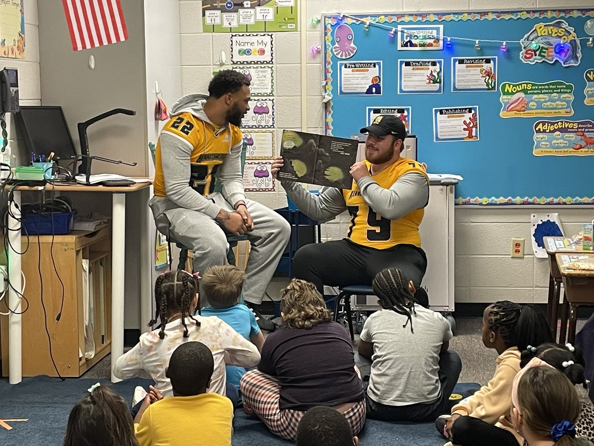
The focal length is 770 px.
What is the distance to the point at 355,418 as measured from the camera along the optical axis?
290 centimetres

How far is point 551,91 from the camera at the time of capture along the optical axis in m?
4.81

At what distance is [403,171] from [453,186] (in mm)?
679

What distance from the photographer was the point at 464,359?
4.09 meters

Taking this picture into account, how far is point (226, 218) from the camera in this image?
3.99 metres

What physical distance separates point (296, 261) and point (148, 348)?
146 centimetres

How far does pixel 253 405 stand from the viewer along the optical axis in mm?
3025

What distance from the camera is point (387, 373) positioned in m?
2.99

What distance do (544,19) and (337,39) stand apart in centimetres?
128

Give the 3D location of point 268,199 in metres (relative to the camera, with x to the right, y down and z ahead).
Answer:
(-0.19, -0.15, 5.12)

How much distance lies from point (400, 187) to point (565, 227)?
153 centimetres

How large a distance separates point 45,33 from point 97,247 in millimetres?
1187

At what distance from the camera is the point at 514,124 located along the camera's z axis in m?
4.86

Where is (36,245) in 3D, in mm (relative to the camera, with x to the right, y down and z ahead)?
(-1247, 106, 3711)

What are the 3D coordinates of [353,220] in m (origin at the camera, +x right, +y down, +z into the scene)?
(0.31, -0.01, 4.18)

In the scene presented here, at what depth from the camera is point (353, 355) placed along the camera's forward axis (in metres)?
2.93

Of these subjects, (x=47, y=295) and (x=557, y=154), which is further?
(x=557, y=154)

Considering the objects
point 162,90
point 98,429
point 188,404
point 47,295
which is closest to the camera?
point 98,429

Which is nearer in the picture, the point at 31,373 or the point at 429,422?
the point at 429,422

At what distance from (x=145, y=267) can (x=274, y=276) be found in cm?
121

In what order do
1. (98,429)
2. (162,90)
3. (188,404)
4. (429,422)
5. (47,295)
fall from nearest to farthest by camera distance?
(98,429) → (188,404) → (429,422) → (47,295) → (162,90)

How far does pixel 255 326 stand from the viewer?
3311mm

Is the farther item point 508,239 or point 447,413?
point 508,239
